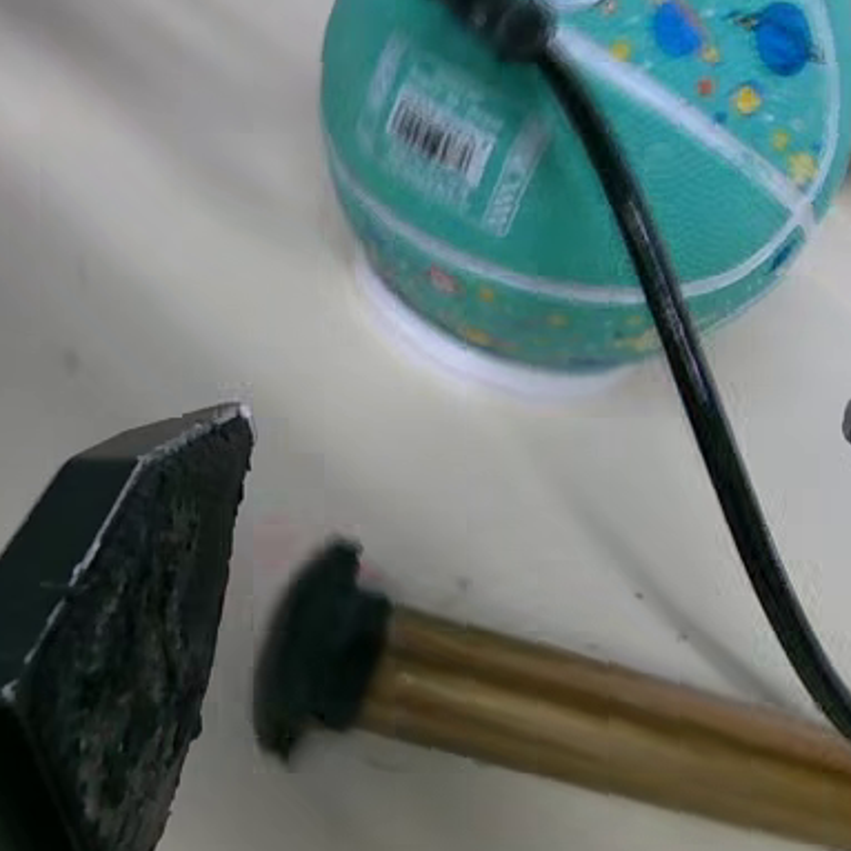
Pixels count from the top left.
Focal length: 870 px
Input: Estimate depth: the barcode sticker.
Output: ~22.8 cm
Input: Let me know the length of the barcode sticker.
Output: ~3.0 cm
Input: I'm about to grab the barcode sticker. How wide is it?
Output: ~1.5 cm
